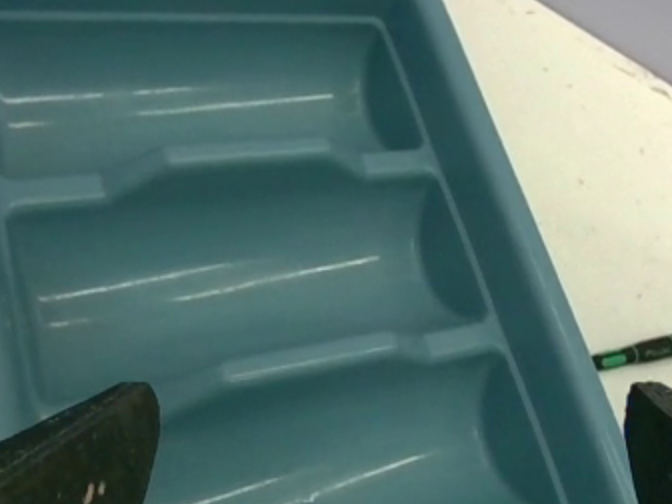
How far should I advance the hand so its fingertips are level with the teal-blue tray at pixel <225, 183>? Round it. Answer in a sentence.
Along where the gripper points, the separation between its tips and the teal-blue tray at pixel <225, 183> is 24 centimetres.
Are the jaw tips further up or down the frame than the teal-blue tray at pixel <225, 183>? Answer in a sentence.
The jaw tips are further down in the frame.
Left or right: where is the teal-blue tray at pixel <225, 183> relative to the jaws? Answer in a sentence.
In the photo, the teal-blue tray at pixel <225, 183> is found to the left of the gripper.
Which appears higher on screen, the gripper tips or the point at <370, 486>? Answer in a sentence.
The gripper tips are higher in the image.
